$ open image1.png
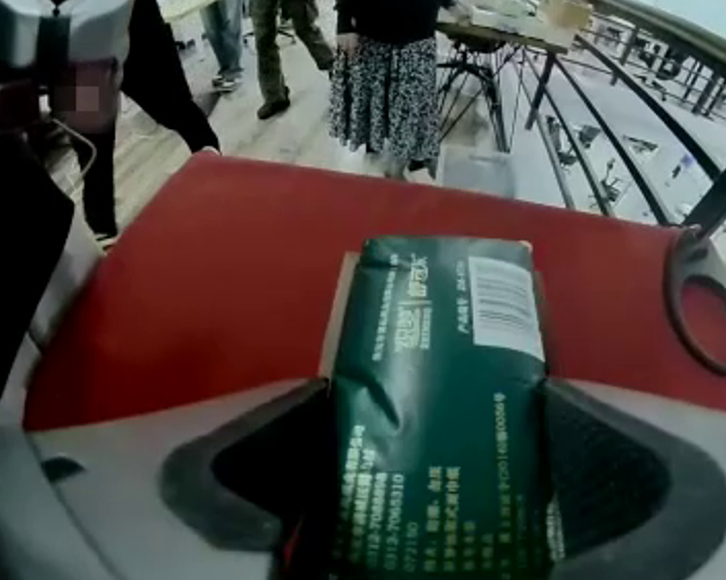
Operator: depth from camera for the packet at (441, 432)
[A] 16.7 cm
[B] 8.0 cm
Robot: B
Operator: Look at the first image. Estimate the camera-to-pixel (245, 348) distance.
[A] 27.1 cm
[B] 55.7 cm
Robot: A
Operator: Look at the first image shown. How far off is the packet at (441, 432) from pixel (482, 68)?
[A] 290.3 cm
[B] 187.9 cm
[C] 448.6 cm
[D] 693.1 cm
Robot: A
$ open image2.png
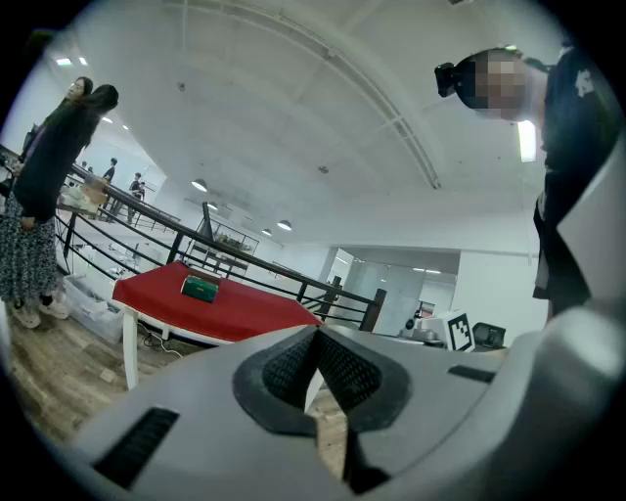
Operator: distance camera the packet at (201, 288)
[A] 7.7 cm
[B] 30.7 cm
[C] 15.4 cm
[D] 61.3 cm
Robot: D
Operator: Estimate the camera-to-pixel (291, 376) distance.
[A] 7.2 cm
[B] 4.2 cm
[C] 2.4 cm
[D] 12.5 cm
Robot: A
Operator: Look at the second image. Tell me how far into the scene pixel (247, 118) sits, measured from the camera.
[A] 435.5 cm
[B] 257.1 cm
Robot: B
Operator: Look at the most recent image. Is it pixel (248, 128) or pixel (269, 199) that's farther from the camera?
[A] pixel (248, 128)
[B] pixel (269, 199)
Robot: B
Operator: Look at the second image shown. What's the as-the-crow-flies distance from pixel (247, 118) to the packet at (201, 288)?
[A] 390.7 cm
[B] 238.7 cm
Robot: A
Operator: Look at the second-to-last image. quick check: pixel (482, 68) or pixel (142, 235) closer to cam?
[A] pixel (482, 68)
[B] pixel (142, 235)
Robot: B
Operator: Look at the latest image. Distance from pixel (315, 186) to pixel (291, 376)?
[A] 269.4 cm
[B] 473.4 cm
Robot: B
